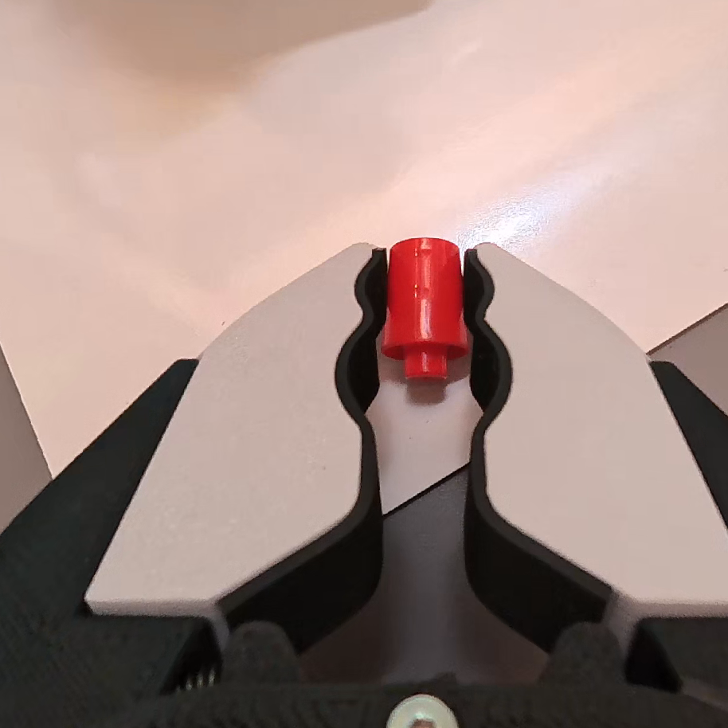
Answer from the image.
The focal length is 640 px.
- Can you tell if the red marker cap at [421, 304] is closer to the camera than the whiteboard at [171, 122]? Return a boolean.
- true
- What's the depth of pixel [610, 107] in this frame? A rough figure will do.
- 15 cm
- Tell me the distance from the viewpoint to pixel [154, 79]. A rough figure will do.
- 17 cm
- Say how far the whiteboard at [171, 122] is from the red marker cap at [421, 304]. A rough figure will do.
- 9 cm
- How far into the scene is pixel [699, 395], counting from the camera? A rough figure will do.
- 9 cm
- What's the camera's distance to pixel [706, 515]? A rough figure will do.
- 7 cm
